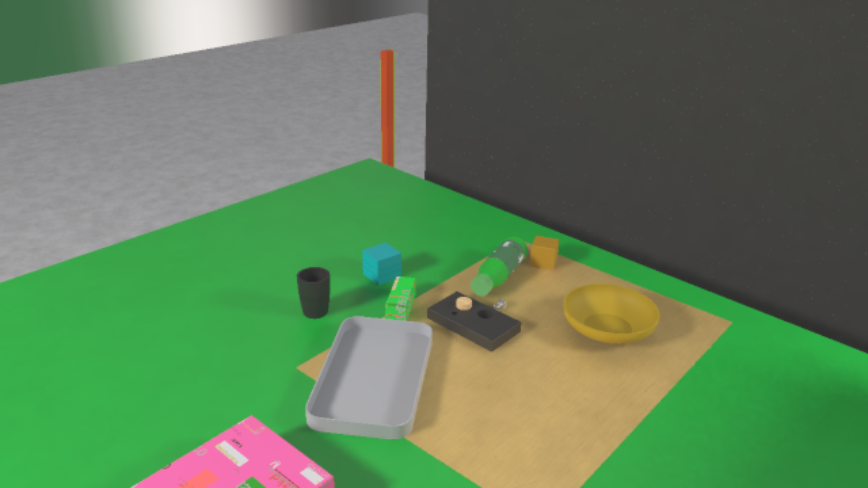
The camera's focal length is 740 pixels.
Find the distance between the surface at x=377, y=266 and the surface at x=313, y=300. 12.7 centimeters
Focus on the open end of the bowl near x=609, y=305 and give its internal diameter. 12.3 centimeters
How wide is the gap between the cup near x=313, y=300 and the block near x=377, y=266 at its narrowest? 9.0 centimeters
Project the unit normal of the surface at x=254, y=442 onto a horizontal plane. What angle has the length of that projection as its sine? 0°
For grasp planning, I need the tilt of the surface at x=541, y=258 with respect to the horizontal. 90°
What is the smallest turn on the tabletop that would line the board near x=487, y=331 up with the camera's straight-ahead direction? 49°
